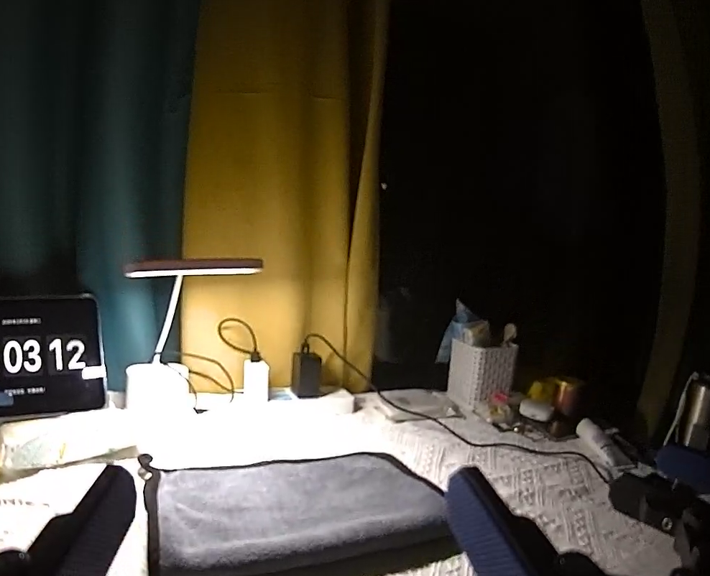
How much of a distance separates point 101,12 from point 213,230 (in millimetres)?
421

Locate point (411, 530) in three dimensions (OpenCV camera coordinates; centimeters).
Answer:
(5.8, 21.5, 35.3)

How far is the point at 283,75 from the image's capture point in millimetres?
610

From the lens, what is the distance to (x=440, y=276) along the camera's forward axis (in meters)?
0.829

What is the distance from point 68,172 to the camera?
566 millimetres

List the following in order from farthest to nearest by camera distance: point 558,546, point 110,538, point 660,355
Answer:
point 660,355 > point 558,546 > point 110,538

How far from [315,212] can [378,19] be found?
1.120ft

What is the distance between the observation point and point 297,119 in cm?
63.2

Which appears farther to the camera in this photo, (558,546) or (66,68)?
(66,68)

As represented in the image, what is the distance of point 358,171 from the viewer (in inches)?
26.87

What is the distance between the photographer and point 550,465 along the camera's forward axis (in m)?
0.541

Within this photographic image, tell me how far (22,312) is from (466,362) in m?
0.728

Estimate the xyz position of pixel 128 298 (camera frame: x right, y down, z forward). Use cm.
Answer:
(-33.9, 0.8, 60.5)

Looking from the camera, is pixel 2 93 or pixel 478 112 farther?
pixel 478 112

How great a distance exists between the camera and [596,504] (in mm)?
436

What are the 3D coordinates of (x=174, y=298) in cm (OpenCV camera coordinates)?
(-26.5, 1.1, 61.7)

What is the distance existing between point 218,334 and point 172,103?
0.378 m

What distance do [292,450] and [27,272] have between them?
48.7 centimetres

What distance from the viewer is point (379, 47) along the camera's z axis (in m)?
0.623

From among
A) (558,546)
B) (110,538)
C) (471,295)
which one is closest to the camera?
(110,538)

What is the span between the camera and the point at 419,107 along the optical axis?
0.798 metres

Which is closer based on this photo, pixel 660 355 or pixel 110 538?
pixel 110 538

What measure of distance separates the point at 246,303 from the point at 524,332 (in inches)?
24.15
